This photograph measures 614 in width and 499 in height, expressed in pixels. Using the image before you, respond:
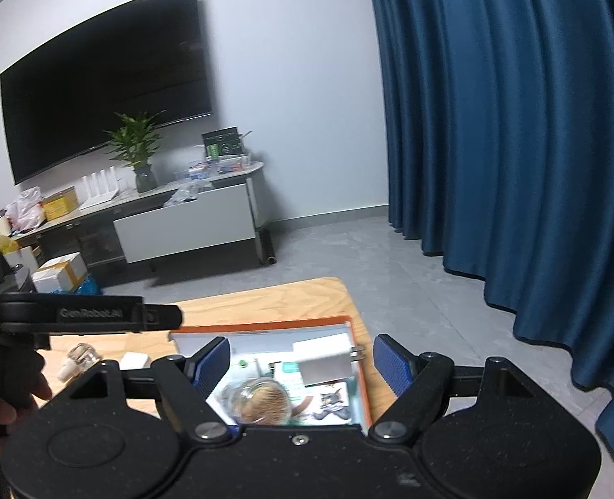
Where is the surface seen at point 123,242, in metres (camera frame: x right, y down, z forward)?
(-0.792, -0.042, 1.160)

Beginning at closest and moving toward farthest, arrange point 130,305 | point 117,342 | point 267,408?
point 130,305
point 267,408
point 117,342

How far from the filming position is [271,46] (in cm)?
135.2

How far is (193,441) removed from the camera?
0.046 m

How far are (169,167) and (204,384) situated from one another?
5.489ft

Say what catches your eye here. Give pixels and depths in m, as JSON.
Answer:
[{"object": "tray", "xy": [257, 329], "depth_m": 0.340}, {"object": "black screen", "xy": [105, 81], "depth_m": 1.185}, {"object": "white cabinet", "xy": [183, 230], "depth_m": 1.196}, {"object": "plant", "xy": [136, 147], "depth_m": 1.218}, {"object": "white box", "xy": [323, 356], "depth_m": 0.254}]

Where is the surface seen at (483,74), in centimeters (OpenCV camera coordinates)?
(59.6, -60.1, 78.7)

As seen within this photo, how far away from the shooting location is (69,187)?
1.369 meters

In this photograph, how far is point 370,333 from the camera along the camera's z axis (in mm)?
932

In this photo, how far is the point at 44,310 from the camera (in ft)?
0.311

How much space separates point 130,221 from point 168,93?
0.699 meters

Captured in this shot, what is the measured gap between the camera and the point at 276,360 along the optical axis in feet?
1.071

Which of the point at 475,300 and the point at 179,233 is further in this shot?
the point at 179,233

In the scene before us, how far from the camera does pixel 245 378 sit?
0.267 meters

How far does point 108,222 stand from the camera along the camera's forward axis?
4.186 ft

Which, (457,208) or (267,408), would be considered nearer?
(267,408)

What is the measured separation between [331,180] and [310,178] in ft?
0.397

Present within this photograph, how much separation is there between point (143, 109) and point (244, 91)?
540 mm
